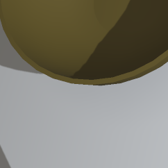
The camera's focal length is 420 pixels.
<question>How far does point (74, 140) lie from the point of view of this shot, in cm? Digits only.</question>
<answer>30.8</answer>
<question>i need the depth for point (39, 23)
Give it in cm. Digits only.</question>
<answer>30.4</answer>
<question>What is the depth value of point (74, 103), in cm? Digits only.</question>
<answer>31.4</answer>
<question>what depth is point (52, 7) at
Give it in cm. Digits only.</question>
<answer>31.4</answer>
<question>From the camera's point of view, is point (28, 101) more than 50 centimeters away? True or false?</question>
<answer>False</answer>
